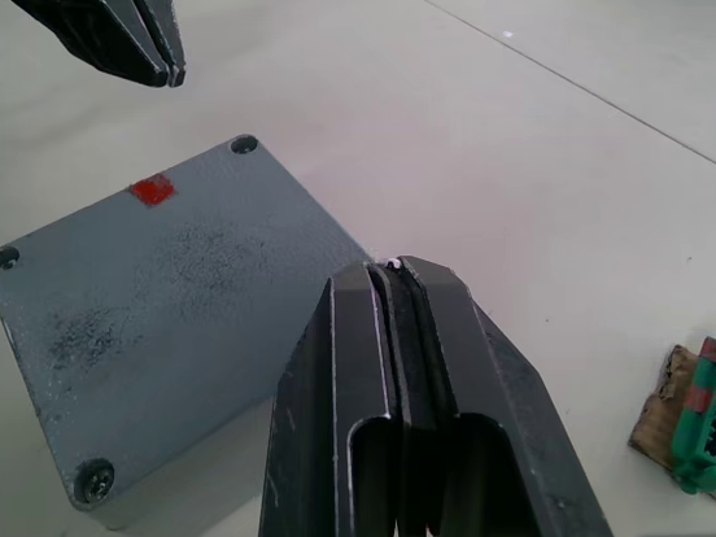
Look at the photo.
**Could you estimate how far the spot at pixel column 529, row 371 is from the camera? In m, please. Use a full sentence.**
From the viewpoint of this photo, the spot at pixel column 529, row 371 is 0.067 meters away.

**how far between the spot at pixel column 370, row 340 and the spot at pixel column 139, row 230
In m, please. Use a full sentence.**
The Euclidean distance from the spot at pixel column 370, row 340 to the spot at pixel column 139, row 230 measures 0.079 meters.

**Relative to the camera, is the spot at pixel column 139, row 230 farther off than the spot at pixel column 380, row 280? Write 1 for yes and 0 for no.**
1

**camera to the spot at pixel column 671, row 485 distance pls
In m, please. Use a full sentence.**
The spot at pixel column 671, row 485 has a depth from the camera of 0.140 meters.

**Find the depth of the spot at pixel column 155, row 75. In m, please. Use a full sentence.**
The camera is separated from the spot at pixel column 155, row 75 by 0.108 meters.

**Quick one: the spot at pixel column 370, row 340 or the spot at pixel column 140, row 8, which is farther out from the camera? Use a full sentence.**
In this photo, of the spot at pixel column 140, row 8 and the spot at pixel column 370, row 340, the more distant one is the spot at pixel column 140, row 8.

